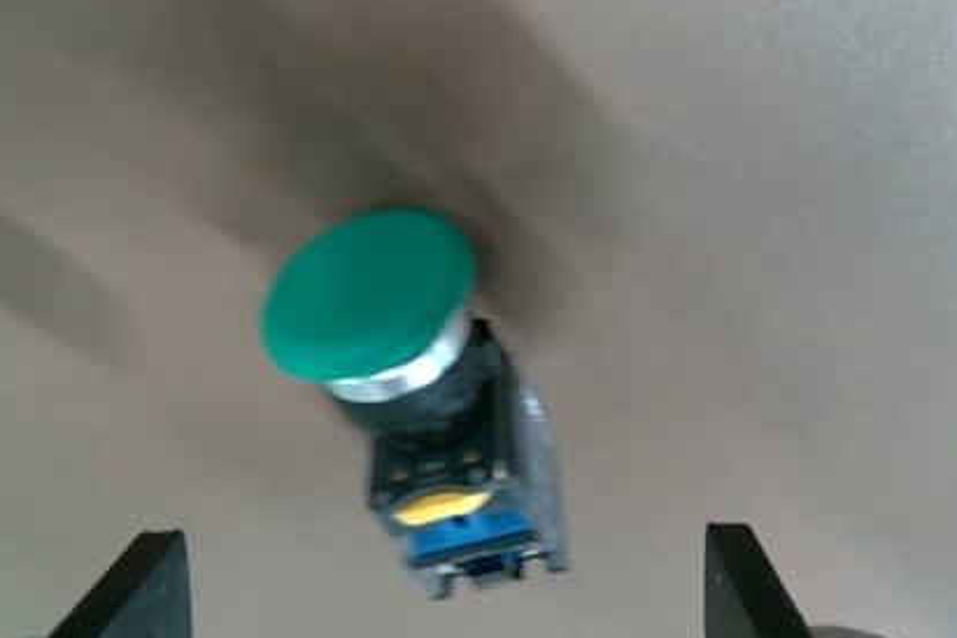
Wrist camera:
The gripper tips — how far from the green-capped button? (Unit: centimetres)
5 centimeters away.
